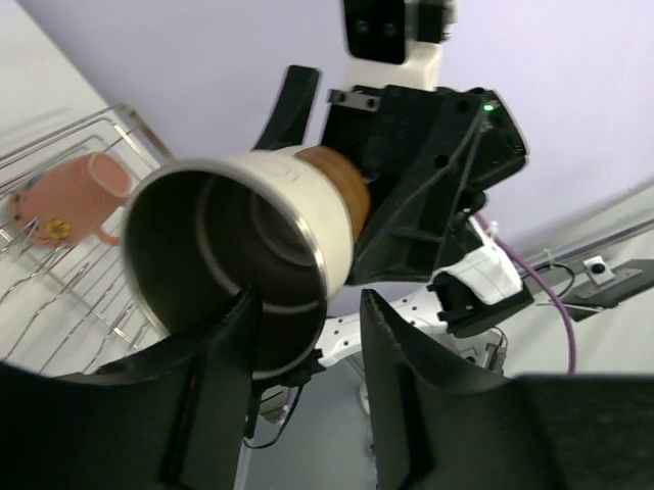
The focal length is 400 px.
Operator: On which side of the pink-terracotta mug, left or right as the camera sees it, should a brace go so it doesn't tip when the gripper pulls it sideways?
Robot: right
Operator: Would shifting the gripper slightly leftward, as seen by the camera, bring it nearer to the pink-terracotta mug?
Robot: yes
